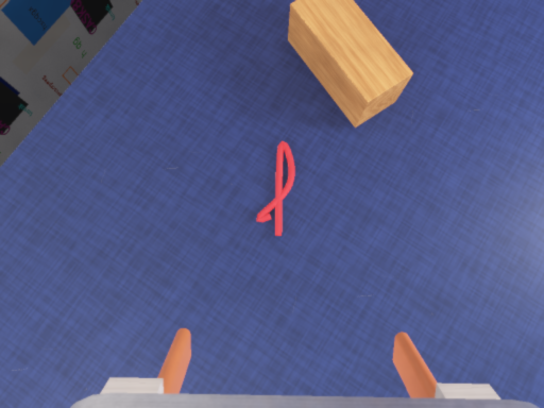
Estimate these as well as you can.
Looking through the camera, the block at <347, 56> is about 38.2 centimetres away.
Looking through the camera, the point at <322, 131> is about 42.7 centimetres away.
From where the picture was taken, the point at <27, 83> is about 72.5 centimetres away.
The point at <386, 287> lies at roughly 39.1 centimetres from the camera.
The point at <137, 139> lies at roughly 42.3 centimetres from the camera.
